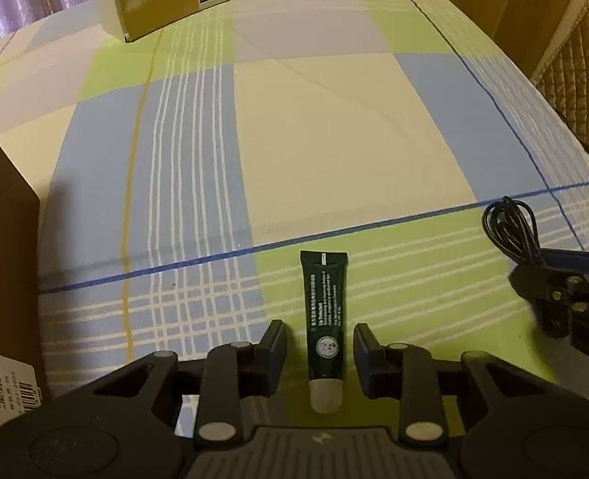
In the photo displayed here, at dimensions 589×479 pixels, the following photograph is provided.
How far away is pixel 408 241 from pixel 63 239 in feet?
0.71

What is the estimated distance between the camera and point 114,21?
11.19 inches

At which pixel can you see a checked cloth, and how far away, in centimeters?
(328,133), 23.6 centimeters

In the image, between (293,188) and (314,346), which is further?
(293,188)

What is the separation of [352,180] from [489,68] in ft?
0.75

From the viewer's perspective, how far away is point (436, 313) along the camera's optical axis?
177 millimetres

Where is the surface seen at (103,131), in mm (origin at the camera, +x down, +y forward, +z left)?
(-84, 239, 150)

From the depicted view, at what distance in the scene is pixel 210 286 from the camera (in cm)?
18.3

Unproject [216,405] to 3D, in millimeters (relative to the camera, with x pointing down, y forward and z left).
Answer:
(36, 70, 18)

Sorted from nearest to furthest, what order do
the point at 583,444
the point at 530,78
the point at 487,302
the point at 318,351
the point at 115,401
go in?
1. the point at 583,444
2. the point at 115,401
3. the point at 318,351
4. the point at 487,302
5. the point at 530,78

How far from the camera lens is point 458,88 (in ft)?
0.89

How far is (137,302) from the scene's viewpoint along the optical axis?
178 millimetres

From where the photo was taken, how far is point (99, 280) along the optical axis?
0.18 meters

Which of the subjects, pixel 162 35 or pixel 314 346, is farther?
pixel 162 35

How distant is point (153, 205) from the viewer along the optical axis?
0.679 ft

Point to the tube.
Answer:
(323, 322)

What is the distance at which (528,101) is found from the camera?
27.2cm

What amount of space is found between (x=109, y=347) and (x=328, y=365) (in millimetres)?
116

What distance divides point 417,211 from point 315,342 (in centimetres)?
10.4
